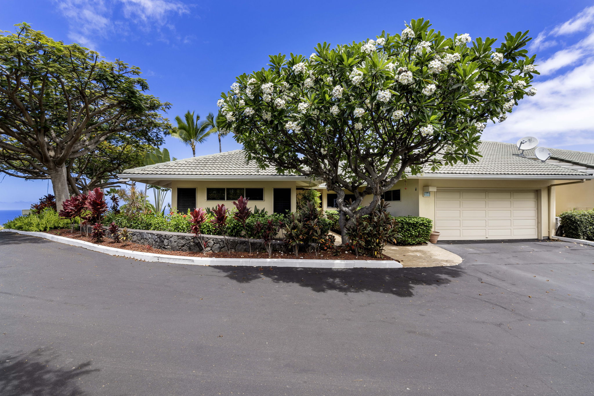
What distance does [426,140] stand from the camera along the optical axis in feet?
22.0

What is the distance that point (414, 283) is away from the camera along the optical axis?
6012 millimetres

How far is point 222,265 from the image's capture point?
7230 millimetres

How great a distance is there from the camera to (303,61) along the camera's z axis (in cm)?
657

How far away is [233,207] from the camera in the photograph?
1116 centimetres

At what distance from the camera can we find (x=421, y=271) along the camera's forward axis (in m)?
6.95

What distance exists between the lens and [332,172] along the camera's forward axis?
27.4 ft

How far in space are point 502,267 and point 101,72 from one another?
17913mm

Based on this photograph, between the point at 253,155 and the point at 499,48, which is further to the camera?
the point at 253,155

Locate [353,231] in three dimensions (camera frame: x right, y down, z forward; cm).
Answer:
(171, 102, 792)

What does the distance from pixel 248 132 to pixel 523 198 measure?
12.9m

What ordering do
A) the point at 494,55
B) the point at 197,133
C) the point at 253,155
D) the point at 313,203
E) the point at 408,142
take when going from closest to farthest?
the point at 494,55 < the point at 408,142 < the point at 313,203 < the point at 253,155 < the point at 197,133

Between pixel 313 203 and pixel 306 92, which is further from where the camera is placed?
pixel 313 203

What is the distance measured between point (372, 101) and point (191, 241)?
676 centimetres

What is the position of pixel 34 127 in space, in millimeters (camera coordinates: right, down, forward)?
(-13275, -3566, 13195)

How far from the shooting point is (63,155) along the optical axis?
47.3ft

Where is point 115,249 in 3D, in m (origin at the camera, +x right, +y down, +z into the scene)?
(-5.89, 1.66, 8.44)

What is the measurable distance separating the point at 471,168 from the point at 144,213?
14659 mm

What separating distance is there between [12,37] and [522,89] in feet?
58.1

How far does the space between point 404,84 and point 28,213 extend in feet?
75.2

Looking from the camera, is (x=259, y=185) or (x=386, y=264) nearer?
(x=386, y=264)

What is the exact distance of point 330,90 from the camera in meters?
6.14

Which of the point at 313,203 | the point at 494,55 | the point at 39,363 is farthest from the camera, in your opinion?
the point at 313,203
